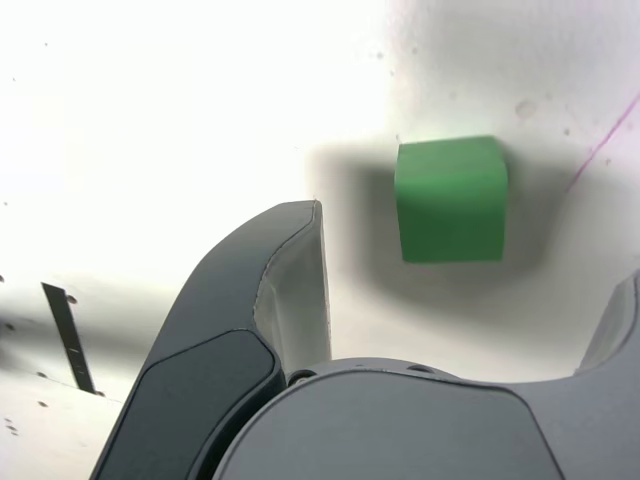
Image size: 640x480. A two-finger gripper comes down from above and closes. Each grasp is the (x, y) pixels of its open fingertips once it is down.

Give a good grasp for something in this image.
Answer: [[377, 193], [522, 183]]

